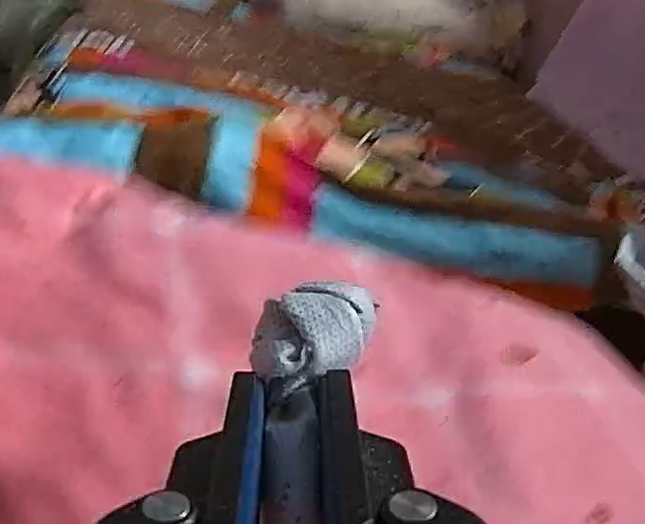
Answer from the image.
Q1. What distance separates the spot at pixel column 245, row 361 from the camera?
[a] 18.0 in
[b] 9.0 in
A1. b

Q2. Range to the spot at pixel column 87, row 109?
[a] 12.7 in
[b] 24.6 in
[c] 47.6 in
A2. b

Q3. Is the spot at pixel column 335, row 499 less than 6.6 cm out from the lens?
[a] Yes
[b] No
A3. b

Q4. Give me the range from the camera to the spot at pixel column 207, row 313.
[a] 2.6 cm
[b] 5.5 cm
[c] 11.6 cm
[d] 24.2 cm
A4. d

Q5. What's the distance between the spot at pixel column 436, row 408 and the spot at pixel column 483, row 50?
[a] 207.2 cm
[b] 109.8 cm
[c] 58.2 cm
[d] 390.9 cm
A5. a

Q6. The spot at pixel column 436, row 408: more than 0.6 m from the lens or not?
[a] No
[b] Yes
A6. a

